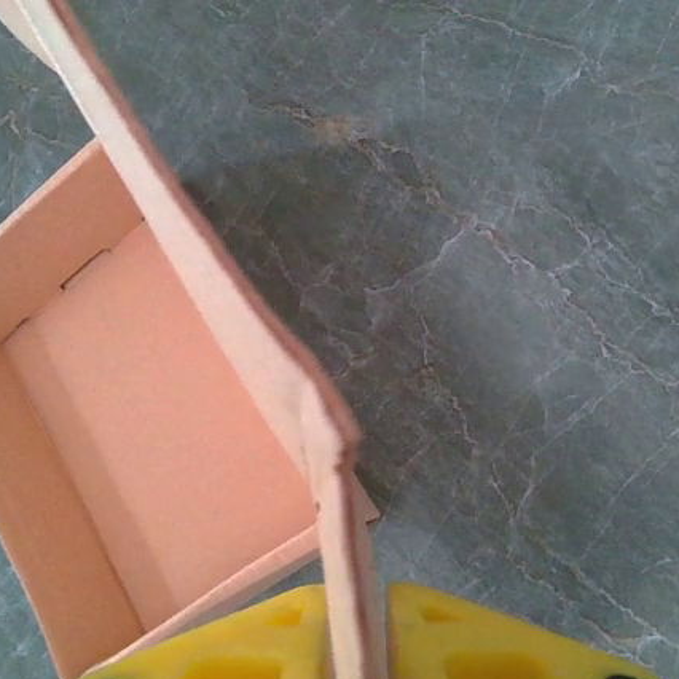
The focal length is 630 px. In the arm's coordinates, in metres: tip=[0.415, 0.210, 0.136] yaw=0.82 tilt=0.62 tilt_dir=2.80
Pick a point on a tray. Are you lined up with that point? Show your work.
Tray: at (144, 431)
Spot straight below the gripper: (456, 523)
Gap right in the image: about -0.115 m
Gap up in the image: about 0.031 m
Image right, in the arm's axes = (cos(yaw), sin(yaw)) = (cos(0.82), sin(0.82)) = (0.682, 0.731)
Image up, in the arm's axes = (-sin(yaw), cos(yaw)) = (-0.731, 0.682)
Move = gap right * image right + gap up * image up = -0.115 * (0.682, 0.731) + 0.031 * (-0.731, 0.682) = (-0.101, -0.063) m
New position = tip + move = (0.415, 0.210) + (-0.101, -0.063) = (0.314, 0.147) m
Length of the move = sqrt((-0.101)^2 + (-0.063)^2) = 0.119 m
Lined up (within 0.02 m)? 0.119 >= 0.02, so no
